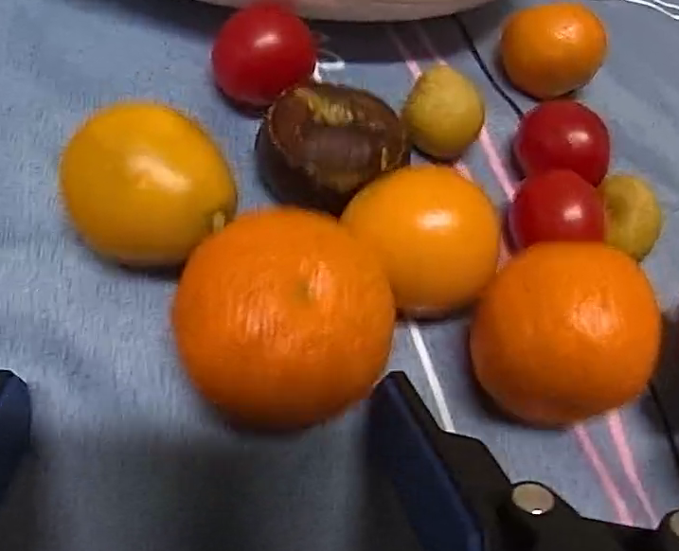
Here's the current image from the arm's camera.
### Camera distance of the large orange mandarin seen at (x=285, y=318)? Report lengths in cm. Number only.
9.9

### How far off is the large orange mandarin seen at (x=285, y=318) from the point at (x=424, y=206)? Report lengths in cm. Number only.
4.5

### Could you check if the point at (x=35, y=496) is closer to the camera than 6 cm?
No

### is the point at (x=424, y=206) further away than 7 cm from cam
Yes

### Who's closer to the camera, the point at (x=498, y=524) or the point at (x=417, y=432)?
point at (x=498, y=524)

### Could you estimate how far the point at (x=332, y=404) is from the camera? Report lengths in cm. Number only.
10.7

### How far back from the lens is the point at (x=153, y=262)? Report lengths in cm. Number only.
12.2

